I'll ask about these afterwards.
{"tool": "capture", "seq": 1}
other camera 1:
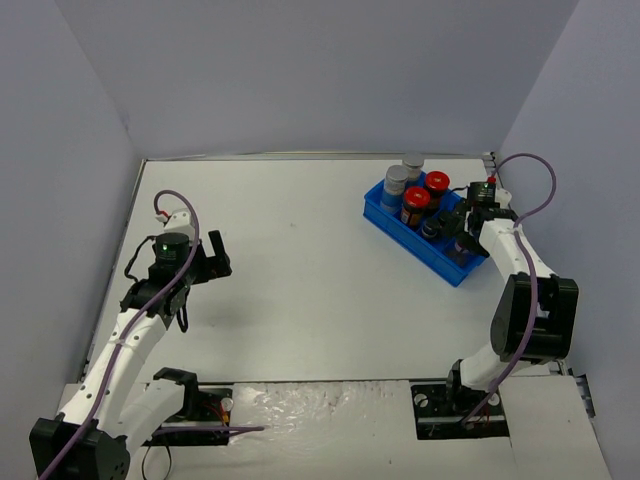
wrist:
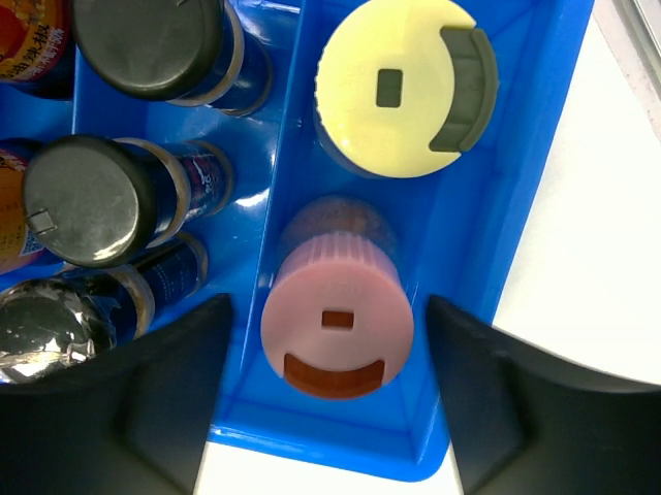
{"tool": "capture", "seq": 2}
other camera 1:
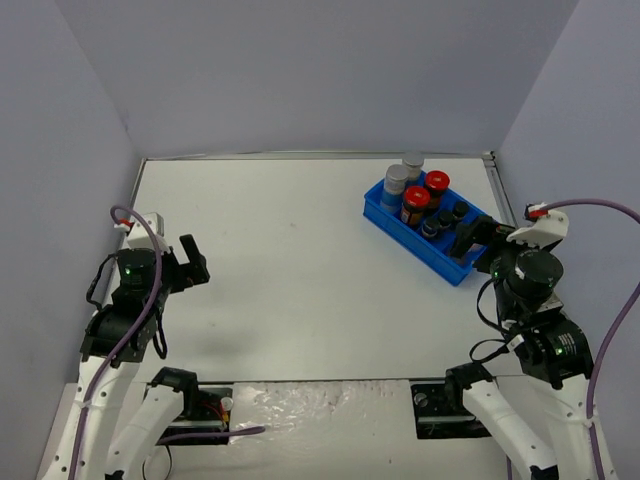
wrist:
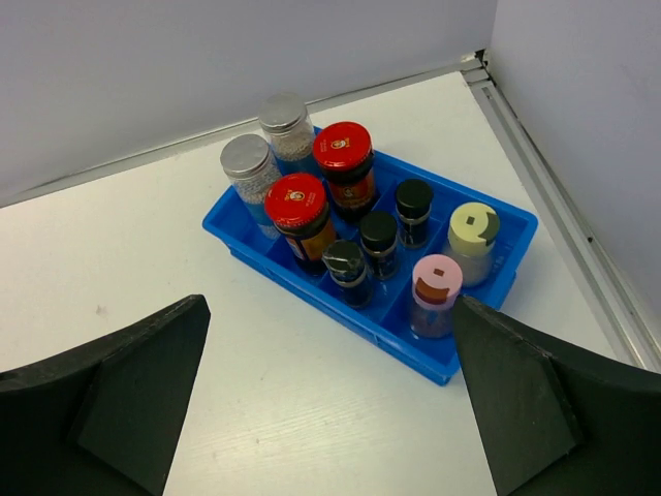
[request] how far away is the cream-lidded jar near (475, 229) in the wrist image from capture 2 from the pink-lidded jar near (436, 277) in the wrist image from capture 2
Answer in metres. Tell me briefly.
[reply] Around 0.065 m.
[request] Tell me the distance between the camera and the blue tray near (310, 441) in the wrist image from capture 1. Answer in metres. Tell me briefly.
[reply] Maybe 0.166 m.
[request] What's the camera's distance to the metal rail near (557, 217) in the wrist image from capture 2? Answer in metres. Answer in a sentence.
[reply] The metal rail near (557, 217) in the wrist image from capture 2 sits about 0.525 m away.
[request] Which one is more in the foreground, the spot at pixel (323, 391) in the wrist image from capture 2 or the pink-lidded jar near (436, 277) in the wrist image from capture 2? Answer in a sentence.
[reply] I'd say the pink-lidded jar near (436, 277) in the wrist image from capture 2.
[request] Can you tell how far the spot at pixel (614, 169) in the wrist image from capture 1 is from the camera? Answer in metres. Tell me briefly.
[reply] Close to 0.213 m.
